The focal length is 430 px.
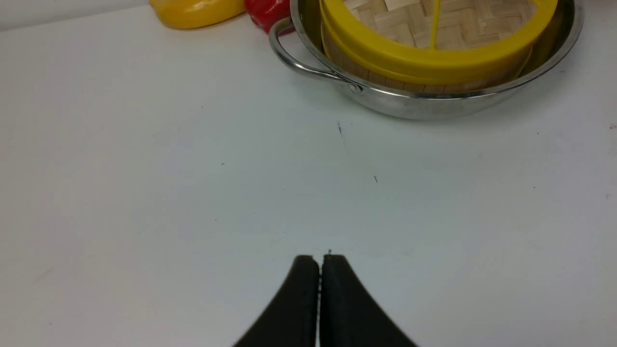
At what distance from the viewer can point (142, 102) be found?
1.561ft

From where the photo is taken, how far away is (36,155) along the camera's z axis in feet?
1.46

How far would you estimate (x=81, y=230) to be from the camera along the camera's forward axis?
39.5 cm

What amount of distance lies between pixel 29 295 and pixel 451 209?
36.8cm

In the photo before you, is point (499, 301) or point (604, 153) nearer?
point (499, 301)

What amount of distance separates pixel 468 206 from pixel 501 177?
0.05 meters

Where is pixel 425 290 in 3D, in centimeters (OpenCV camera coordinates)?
(9.2, 9.0, 35.2)

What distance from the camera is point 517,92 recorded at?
18.12 inches

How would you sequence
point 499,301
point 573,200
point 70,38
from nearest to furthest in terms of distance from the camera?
point 499,301 → point 573,200 → point 70,38

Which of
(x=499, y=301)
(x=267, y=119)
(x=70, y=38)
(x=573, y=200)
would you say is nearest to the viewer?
(x=499, y=301)

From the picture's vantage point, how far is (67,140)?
45.3cm

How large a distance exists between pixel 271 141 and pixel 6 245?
25.6 centimetres

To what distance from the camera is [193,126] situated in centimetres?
45.5

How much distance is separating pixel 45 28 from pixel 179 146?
0.28m

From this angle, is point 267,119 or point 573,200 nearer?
point 573,200

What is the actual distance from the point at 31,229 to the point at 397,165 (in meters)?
0.34

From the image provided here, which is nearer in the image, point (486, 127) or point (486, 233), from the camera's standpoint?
point (486, 233)

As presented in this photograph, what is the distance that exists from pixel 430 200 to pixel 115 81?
0.37 m

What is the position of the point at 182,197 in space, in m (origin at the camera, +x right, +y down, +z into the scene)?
(-0.120, 0.017, 0.409)

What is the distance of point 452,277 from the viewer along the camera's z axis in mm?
357

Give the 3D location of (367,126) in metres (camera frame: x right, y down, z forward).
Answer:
(0.058, -0.054, 0.443)

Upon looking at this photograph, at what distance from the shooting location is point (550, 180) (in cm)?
40.5

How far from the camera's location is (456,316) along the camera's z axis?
34.0 centimetres
